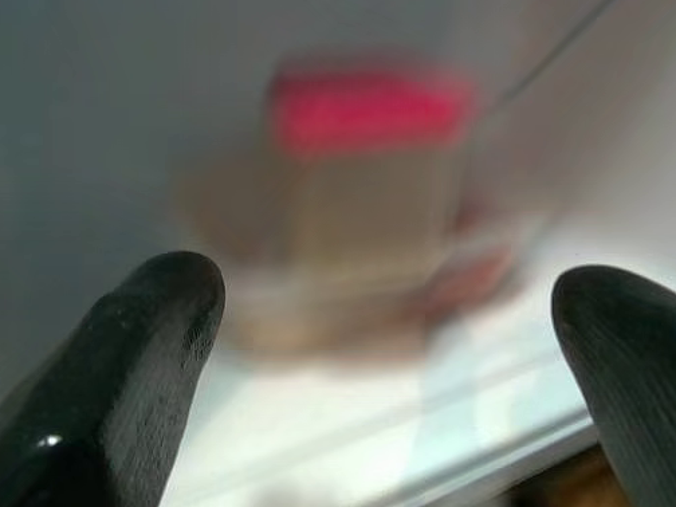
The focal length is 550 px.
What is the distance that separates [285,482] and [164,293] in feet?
0.48

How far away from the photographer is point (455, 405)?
0.764 feet

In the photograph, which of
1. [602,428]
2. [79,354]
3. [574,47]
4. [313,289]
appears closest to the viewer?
[79,354]

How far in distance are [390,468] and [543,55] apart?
0.26m

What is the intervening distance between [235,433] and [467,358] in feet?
0.36

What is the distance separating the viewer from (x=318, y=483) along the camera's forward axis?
0.668ft

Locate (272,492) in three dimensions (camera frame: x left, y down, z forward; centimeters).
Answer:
(2.4, 8.7, 20.0)

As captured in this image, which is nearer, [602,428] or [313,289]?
[602,428]

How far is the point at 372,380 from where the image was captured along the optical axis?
0.24m

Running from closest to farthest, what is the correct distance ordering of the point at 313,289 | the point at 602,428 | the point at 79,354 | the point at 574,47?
the point at 79,354, the point at 602,428, the point at 313,289, the point at 574,47

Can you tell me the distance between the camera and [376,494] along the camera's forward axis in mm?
202

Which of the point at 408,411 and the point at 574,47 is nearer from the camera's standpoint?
the point at 408,411

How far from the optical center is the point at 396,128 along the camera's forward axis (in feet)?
0.58

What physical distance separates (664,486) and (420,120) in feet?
0.43

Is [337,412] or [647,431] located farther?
[337,412]

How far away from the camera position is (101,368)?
6.3 cm

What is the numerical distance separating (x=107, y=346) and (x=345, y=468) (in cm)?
16.2

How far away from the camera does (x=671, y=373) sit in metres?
0.07

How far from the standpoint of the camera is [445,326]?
26.8cm

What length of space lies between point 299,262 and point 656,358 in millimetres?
149

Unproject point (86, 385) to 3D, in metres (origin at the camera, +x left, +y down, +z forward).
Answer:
(0.028, 0.015, 0.061)

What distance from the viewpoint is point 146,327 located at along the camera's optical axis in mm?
70

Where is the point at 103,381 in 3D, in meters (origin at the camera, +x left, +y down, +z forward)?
(0.026, 0.014, 0.062)
